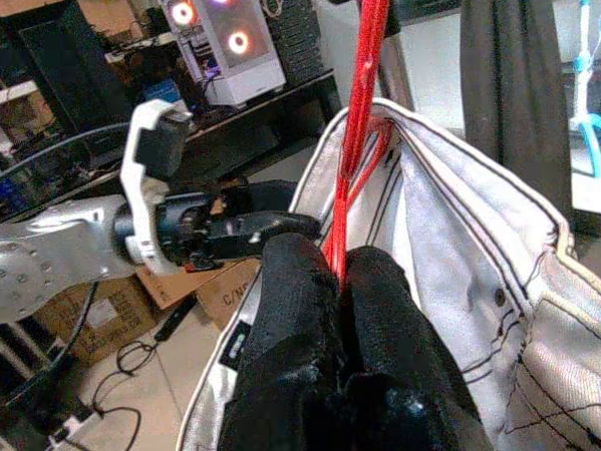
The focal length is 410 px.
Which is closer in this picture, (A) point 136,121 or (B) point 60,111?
(A) point 136,121

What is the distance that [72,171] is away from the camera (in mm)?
1137

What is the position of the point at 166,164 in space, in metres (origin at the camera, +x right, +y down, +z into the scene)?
(-0.090, -0.041, 0.272)

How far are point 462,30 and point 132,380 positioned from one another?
1427 mm

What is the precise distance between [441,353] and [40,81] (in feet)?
4.07

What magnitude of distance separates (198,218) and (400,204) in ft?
0.49

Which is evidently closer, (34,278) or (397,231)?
(397,231)

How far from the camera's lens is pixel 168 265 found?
0.29m

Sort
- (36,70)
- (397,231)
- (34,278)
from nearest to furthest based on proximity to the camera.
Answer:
(397,231), (34,278), (36,70)

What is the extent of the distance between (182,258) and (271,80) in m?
1.11

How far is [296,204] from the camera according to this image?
0.26 meters

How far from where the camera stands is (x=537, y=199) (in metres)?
0.12

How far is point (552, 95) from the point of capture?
0.91 m

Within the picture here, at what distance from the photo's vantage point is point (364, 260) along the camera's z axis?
0.280 feet

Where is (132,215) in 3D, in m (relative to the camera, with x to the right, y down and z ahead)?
(-0.118, -0.007, 0.285)

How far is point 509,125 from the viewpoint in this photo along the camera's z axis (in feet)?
3.28

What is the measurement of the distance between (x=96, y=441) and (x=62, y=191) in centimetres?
72.1

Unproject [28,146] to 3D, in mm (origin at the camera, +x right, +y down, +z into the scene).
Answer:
(-826, -239, 1223)

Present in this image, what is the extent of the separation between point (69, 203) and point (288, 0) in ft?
3.98

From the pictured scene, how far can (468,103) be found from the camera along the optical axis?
1055 millimetres

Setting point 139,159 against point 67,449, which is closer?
point 139,159

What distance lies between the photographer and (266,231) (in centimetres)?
25.1

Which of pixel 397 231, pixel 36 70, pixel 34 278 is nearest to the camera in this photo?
pixel 397 231
